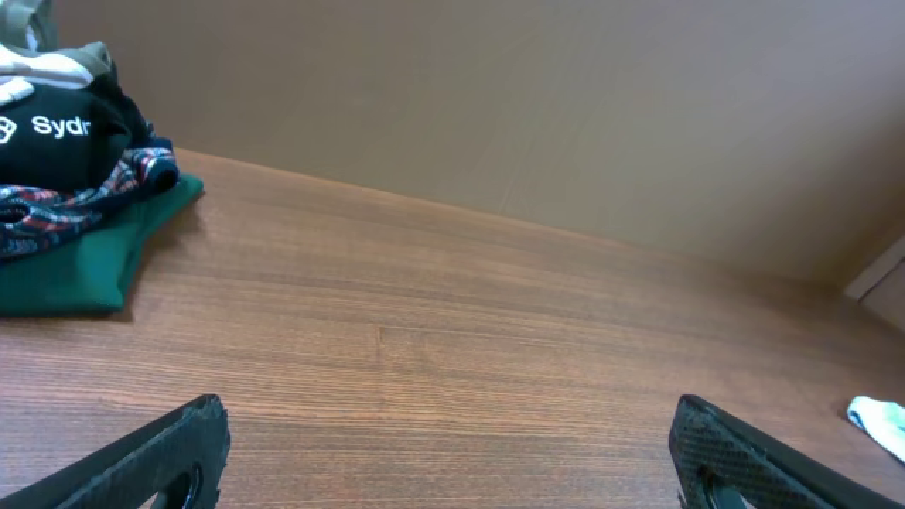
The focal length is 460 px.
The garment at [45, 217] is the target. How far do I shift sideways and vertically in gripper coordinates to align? Go 9.8 in to the left and 1.1 in down.
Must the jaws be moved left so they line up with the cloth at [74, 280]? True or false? true
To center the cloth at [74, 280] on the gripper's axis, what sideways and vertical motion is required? The in-plane displacement from the gripper axis to the cloth at [74, 280] amounts to 9.5 in to the left and 2.7 in down.
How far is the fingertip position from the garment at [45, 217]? Around 12.4 in, I'd say.
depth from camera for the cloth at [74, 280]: The depth is 11.4 in.
